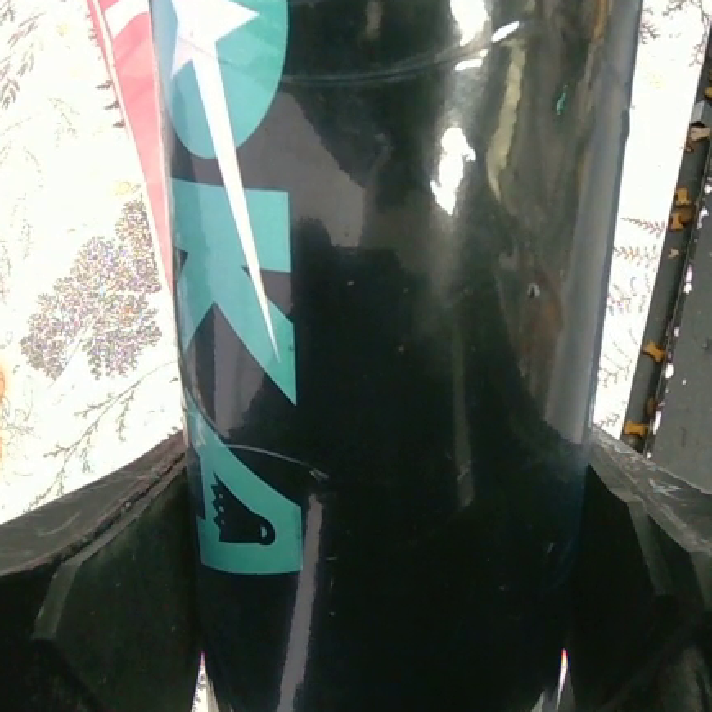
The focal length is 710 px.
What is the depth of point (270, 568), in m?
0.089
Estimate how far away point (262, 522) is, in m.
0.087
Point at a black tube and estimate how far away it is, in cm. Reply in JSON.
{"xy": [398, 67], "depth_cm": 6.9}
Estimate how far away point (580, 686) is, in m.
0.115
